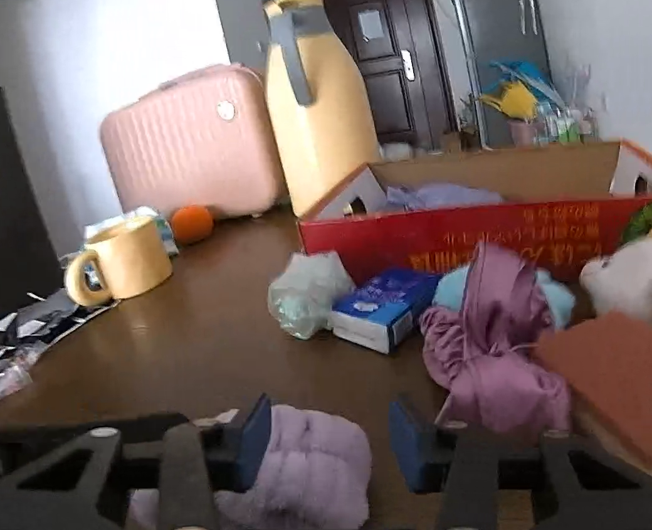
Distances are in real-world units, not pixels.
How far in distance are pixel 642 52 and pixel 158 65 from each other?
2766 mm

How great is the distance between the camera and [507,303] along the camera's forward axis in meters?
0.217

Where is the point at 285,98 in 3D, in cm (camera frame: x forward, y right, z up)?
(57.3, -5.2, 21.4)

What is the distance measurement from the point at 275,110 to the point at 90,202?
11.041 feet

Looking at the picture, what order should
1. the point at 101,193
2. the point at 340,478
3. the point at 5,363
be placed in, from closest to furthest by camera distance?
the point at 340,478
the point at 5,363
the point at 101,193

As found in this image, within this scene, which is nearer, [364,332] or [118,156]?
[364,332]

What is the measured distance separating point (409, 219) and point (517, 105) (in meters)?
2.479

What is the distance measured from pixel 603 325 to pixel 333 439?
0.505 feet

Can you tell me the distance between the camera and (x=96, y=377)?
358 mm

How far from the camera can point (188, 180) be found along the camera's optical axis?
70.2 centimetres

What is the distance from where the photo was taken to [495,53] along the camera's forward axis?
267.7cm

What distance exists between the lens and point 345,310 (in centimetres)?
31.5

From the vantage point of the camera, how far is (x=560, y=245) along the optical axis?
0.315 metres

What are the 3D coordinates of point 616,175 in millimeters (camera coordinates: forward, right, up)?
(456, 333, 108)

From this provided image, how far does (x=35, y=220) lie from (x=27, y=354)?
241 mm

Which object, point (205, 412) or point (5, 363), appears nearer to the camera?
point (205, 412)

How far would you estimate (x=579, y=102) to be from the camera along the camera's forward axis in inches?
78.92

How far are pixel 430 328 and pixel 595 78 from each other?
197.9 centimetres

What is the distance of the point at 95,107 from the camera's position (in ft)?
9.950

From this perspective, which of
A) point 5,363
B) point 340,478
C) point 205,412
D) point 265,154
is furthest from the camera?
point 265,154

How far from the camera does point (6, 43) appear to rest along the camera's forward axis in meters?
2.979

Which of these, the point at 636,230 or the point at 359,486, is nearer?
the point at 359,486

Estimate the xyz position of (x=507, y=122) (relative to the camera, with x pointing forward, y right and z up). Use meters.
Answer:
(2.720, 1.149, 0.919)
